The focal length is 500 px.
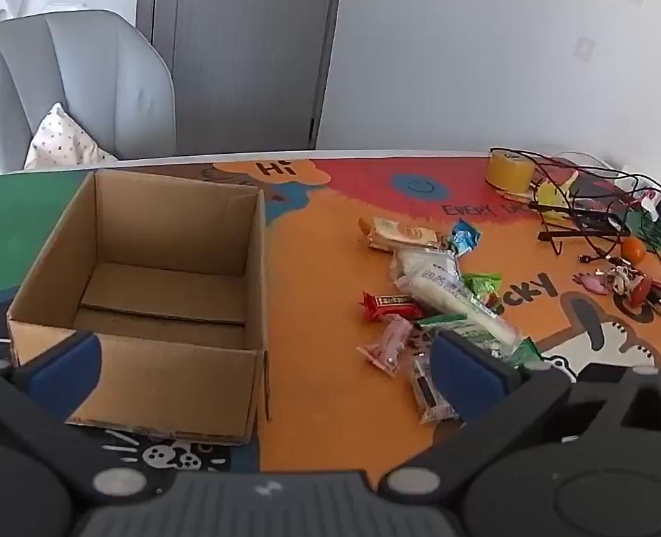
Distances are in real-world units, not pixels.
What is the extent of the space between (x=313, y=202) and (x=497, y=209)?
29.2cm

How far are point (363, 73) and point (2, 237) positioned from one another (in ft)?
5.58

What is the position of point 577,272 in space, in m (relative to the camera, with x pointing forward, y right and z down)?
(0.619, 0.333, 0.012)

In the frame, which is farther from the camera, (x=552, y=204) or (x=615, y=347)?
(x=552, y=204)

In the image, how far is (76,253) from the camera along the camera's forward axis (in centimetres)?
37.3

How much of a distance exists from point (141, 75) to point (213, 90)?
1.11m

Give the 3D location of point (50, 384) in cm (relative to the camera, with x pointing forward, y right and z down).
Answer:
(9.7, -6.1, 2.7)

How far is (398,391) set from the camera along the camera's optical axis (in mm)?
403

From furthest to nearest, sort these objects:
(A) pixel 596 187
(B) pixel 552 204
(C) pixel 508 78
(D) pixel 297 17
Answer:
(D) pixel 297 17
(C) pixel 508 78
(A) pixel 596 187
(B) pixel 552 204

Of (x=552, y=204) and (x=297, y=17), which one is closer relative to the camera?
(x=552, y=204)

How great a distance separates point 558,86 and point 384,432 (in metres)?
1.06

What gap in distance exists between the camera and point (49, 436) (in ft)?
0.21

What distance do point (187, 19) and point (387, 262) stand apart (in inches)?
67.22

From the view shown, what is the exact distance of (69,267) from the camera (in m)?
0.36

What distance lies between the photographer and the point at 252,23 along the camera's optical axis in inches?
75.88

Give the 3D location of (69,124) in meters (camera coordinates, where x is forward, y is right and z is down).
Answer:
(0.858, -0.508, -0.277)

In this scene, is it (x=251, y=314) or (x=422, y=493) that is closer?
(x=422, y=493)

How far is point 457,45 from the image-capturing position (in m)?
1.40

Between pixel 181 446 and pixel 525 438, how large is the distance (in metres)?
0.29

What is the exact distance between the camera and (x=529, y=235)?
680 mm

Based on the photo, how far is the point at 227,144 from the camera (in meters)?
2.22

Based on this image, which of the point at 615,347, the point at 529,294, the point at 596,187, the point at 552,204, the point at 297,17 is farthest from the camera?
the point at 297,17

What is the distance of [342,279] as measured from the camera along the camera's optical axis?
0.52 metres
